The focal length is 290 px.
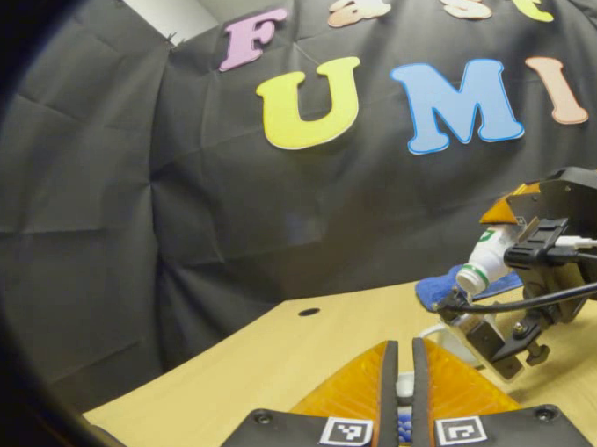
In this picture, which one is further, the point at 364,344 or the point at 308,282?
the point at 308,282

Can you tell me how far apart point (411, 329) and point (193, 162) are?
33.31 inches

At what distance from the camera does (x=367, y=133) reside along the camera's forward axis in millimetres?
723

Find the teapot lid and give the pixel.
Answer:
(406, 383)

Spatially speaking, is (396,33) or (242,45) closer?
(396,33)

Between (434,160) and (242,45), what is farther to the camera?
(242,45)

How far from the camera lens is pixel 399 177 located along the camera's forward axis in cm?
70.7

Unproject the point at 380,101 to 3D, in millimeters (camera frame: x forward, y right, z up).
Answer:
(707, 203, 389)

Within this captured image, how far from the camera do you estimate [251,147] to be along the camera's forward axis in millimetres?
834

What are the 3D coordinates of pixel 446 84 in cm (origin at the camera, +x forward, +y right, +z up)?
(64.1, 38.2, 45.9)

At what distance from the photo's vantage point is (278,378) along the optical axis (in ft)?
1.21

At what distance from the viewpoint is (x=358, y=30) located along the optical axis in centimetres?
73.7

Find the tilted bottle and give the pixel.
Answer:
(483,263)

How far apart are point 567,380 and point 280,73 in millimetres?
1053

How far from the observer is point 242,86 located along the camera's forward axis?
86.3 centimetres

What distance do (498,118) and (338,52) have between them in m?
0.56

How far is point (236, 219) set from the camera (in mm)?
868

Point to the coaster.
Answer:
[443, 287]

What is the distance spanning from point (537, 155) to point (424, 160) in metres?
0.35

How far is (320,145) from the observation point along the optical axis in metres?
0.77
